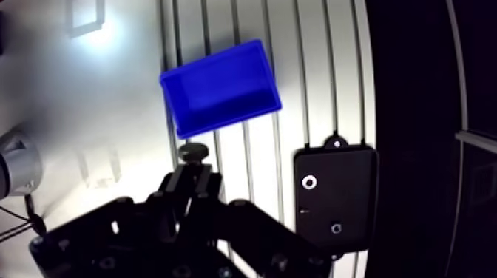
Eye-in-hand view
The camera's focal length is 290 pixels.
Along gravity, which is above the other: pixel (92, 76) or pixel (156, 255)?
Pixel (156, 255)
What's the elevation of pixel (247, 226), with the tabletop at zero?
14.0 inches
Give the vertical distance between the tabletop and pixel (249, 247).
14.2 inches
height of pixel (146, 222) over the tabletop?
14.4 inches
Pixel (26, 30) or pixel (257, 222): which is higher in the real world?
Pixel (257, 222)
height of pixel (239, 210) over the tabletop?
13.6 inches
